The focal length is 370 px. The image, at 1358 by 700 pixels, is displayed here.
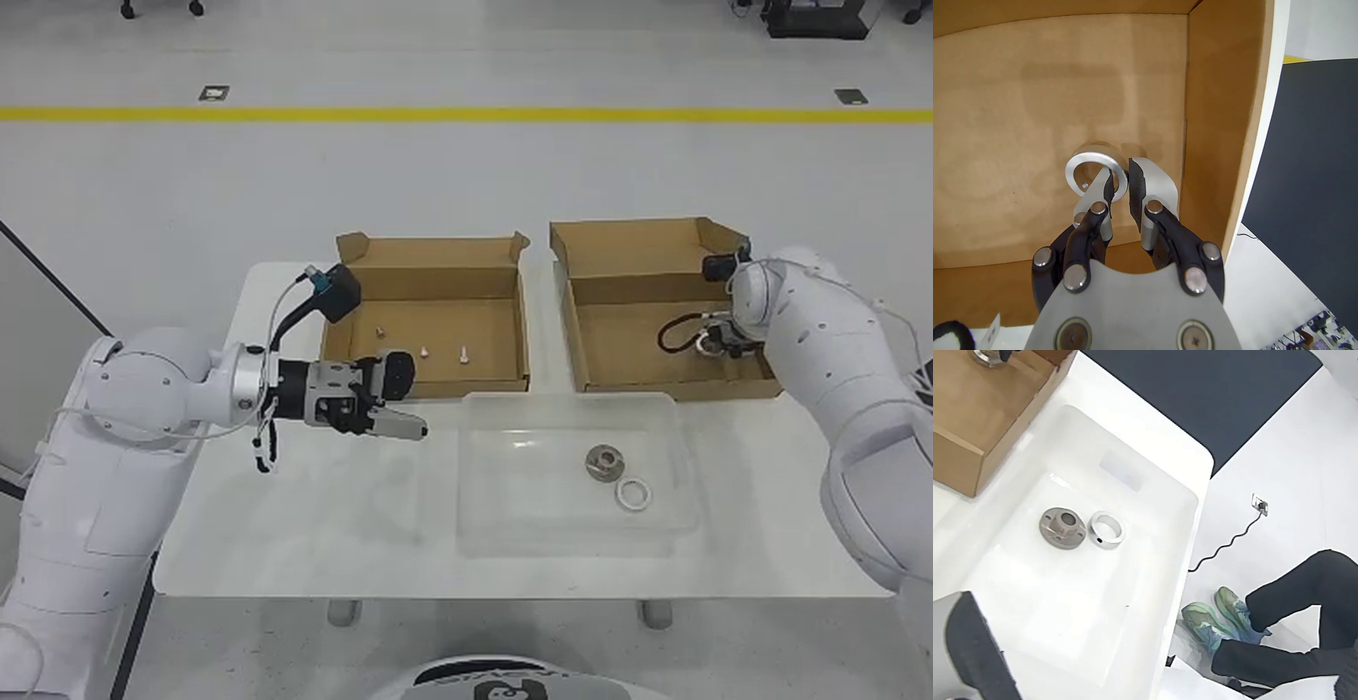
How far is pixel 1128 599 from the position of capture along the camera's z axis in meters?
0.46

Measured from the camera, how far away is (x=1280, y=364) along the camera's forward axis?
110.0 centimetres

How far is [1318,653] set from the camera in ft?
3.41

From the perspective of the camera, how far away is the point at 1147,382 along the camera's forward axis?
4.081 ft

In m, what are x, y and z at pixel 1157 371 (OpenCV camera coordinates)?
(0.037, -0.452, 1.213)

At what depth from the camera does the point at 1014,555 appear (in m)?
0.42

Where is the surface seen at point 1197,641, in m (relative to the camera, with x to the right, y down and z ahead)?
(0.199, 0.443, 1.370)

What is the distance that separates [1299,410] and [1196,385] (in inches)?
106.34

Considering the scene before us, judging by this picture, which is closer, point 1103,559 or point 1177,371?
point 1103,559

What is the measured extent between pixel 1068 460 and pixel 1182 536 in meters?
0.18

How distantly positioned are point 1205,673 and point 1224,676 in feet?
0.25

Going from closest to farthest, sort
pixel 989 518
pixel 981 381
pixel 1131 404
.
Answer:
1. pixel 989 518
2. pixel 981 381
3. pixel 1131 404

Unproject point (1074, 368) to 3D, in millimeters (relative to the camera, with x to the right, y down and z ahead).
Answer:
(-116, -255, 681)

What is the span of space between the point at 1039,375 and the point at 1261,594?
112.3 cm

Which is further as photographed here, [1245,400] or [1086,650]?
[1245,400]

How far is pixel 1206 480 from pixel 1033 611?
431 mm

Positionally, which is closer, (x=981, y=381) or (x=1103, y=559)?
(x=1103, y=559)

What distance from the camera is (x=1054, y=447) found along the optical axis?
1.626 ft

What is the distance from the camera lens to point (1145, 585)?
0.49 meters

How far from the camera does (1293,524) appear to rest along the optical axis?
93.13 inches

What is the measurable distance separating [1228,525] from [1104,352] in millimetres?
1047

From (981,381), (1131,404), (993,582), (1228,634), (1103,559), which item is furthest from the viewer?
(1228,634)

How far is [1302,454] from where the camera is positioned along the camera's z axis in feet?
9.99
